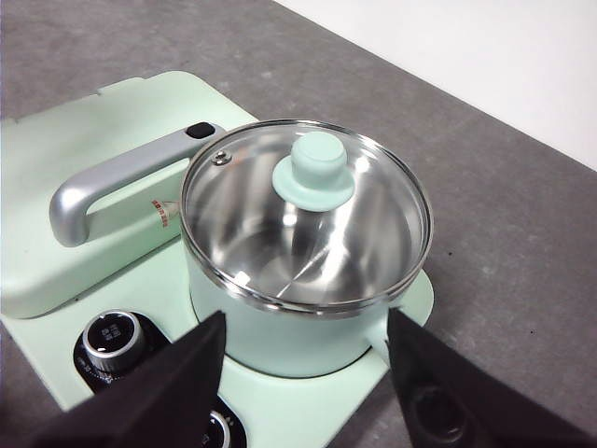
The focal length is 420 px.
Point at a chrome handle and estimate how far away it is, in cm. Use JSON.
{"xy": [112, 182], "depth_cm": 27.7}
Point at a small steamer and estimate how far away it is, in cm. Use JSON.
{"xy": [289, 327], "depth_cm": 22.4}
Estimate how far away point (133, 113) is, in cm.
38.5
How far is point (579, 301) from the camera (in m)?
0.42
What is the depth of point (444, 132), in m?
0.60
